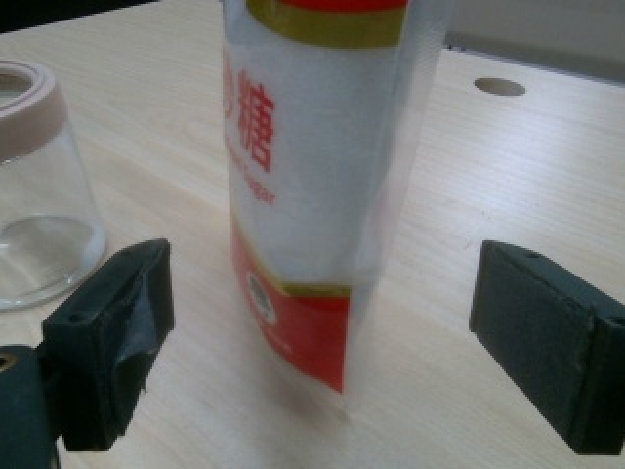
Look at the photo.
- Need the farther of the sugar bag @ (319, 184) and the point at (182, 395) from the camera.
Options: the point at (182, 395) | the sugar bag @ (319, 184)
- the point at (182, 395)
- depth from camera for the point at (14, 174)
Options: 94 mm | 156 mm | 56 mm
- 156 mm
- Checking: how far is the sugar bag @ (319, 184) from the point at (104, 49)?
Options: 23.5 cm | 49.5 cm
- 49.5 cm
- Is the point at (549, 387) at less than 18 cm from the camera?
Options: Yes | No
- Yes
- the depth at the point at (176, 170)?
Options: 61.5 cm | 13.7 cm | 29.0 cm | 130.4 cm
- 29.0 cm
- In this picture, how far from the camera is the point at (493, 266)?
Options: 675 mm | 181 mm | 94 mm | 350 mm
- 94 mm
